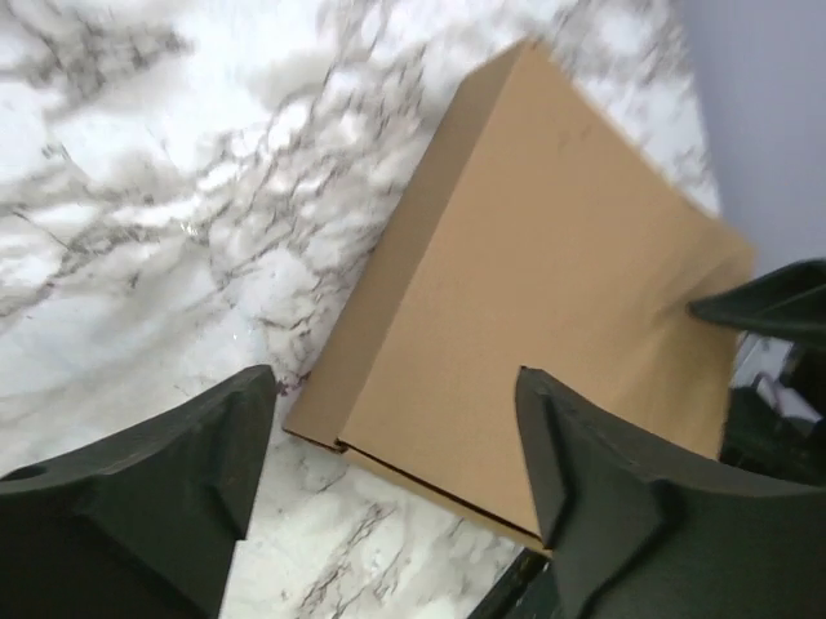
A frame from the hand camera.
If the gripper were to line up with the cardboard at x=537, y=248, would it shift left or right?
right
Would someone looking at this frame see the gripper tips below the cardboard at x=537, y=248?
Yes
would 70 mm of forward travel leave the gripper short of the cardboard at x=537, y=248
Yes
